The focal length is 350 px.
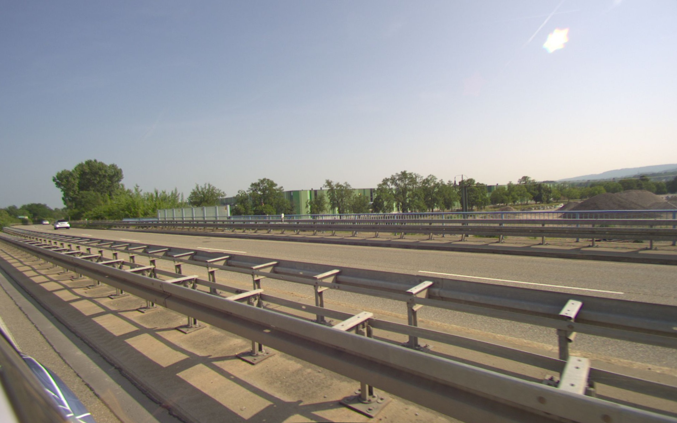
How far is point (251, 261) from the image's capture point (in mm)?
11706

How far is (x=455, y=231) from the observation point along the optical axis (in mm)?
13166

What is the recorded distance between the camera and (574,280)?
7369mm

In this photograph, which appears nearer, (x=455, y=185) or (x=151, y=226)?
(x=455, y=185)

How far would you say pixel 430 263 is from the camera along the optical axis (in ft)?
33.4

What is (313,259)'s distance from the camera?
11732 mm

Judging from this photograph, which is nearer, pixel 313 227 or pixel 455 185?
pixel 313 227

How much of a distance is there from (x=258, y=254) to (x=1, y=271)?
7392 mm

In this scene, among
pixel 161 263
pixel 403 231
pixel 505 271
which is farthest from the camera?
pixel 403 231

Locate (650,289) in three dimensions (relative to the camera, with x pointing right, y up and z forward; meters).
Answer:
(5.80, -1.42, 6.43)

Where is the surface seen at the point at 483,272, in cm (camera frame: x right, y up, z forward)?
(361, -145, 843)

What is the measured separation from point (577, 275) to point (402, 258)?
4.69 metres

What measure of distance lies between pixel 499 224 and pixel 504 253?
1.27 metres

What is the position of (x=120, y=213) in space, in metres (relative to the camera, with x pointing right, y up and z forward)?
(-33.01, -0.42, 54.53)

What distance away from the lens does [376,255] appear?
12.2m

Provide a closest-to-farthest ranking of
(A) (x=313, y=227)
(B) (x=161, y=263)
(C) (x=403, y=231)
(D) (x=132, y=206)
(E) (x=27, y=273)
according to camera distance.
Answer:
(E) (x=27, y=273), (B) (x=161, y=263), (C) (x=403, y=231), (A) (x=313, y=227), (D) (x=132, y=206)

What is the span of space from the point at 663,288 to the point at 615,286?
2.37 ft

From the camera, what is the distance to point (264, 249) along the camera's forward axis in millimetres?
15195

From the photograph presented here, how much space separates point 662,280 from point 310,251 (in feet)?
33.4

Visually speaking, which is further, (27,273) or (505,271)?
(27,273)

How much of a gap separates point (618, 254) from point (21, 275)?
51.3ft

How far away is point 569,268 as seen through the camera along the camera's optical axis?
28.3ft

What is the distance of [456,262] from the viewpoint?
10119mm
